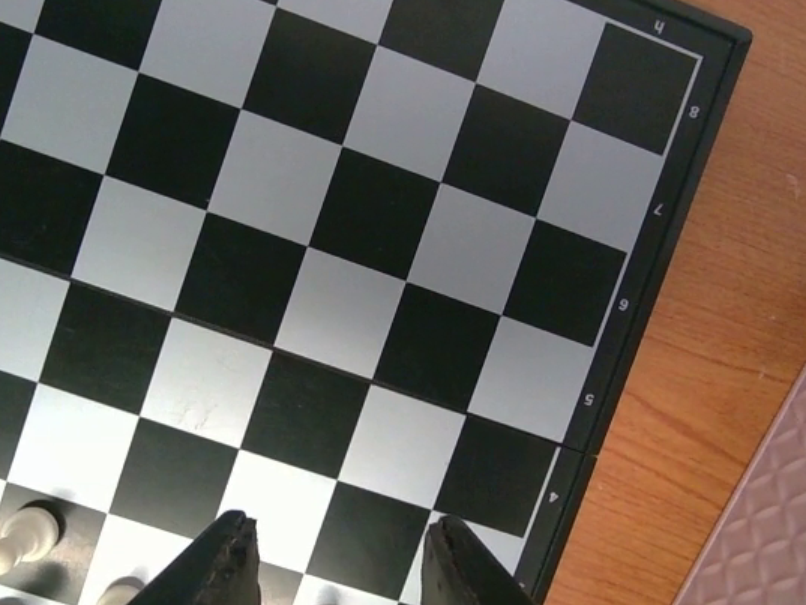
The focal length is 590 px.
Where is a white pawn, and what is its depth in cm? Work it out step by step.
Position in the image: (29, 535)
Endpoints: (3, 527), (35, 559)
Span in the image = √((35 - 3)² + (559 - 527)²) = 45 px
Physical span ≈ 1.4 cm
Depth = focal length · physical span / span in the image = 590 · 1.4 / 45 = 18.4 cm
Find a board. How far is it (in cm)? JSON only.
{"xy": [305, 254], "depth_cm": 17.7}
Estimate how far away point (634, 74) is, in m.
0.179
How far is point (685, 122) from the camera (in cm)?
18.1
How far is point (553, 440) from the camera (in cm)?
18.6
